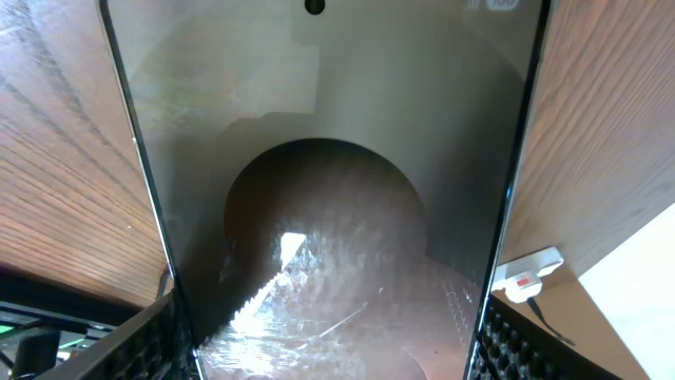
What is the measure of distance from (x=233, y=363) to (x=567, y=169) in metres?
0.360

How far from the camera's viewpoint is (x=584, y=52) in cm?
20.8

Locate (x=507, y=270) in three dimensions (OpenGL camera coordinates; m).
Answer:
(0.276, -0.132, -0.562)

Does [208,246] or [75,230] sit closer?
[208,246]

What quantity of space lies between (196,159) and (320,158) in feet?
0.088

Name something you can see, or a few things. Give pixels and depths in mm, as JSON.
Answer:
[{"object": "glossy pane", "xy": [338, 158], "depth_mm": 74}]

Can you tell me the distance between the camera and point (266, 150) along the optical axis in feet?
0.240

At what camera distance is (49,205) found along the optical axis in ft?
0.638

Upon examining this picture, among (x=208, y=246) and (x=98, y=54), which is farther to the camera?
(x=98, y=54)

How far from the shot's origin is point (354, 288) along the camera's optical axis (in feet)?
0.281

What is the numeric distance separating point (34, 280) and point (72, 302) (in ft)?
0.134

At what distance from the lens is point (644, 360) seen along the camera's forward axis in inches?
31.06

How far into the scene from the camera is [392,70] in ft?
0.218

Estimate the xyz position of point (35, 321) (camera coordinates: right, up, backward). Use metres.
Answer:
(-0.235, -0.101, -0.262)

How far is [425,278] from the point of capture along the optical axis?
84 millimetres

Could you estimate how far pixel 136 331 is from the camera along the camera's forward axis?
2.92 inches

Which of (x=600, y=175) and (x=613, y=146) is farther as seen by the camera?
(x=600, y=175)

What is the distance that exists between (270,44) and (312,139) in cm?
2.0
